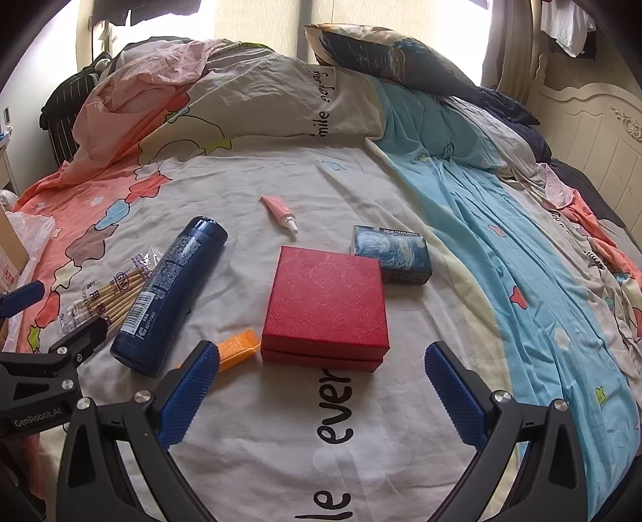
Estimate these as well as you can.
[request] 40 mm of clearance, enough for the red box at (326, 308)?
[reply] No.
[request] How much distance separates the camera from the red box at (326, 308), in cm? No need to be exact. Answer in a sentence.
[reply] The range from the camera to the red box at (326, 308) is 13 cm.
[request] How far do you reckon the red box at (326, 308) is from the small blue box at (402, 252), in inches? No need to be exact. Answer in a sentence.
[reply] The real-world distance between the red box at (326, 308) and the small blue box at (402, 252) is approximately 4 in.
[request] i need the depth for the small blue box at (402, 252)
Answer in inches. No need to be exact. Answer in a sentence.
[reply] The small blue box at (402, 252) sits 7 in from the camera.
